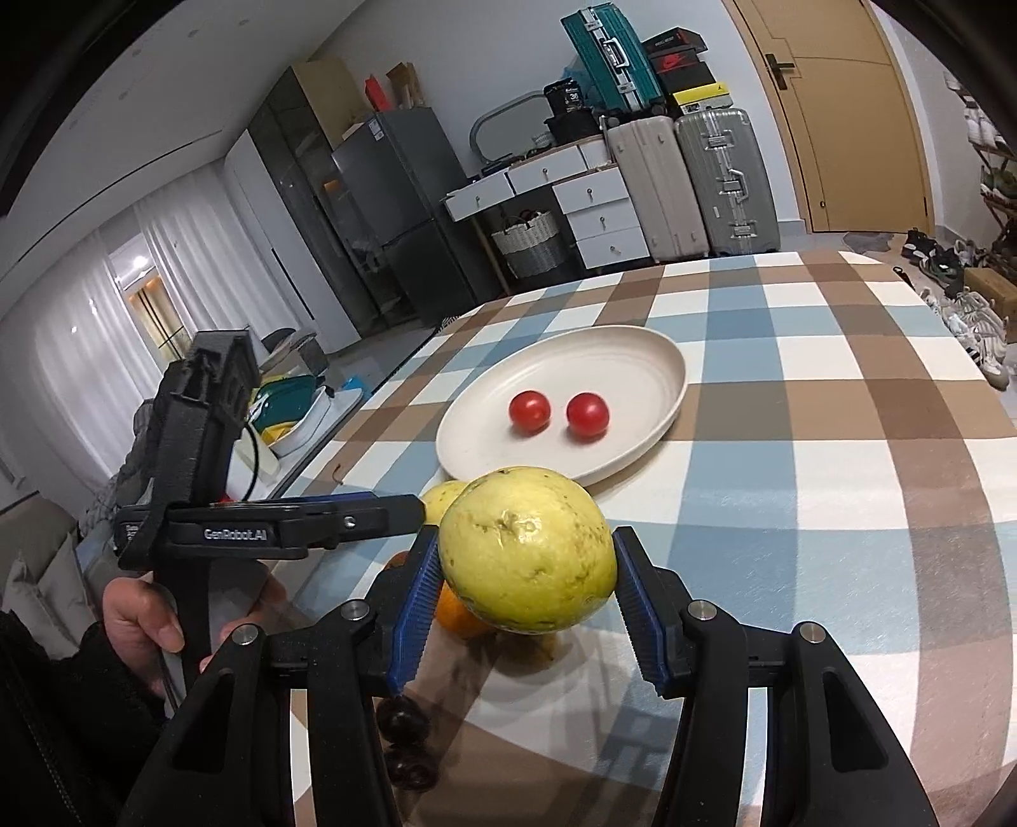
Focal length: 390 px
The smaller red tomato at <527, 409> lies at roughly 28.2cm from the camera.
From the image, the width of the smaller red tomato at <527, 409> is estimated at 3.1cm.
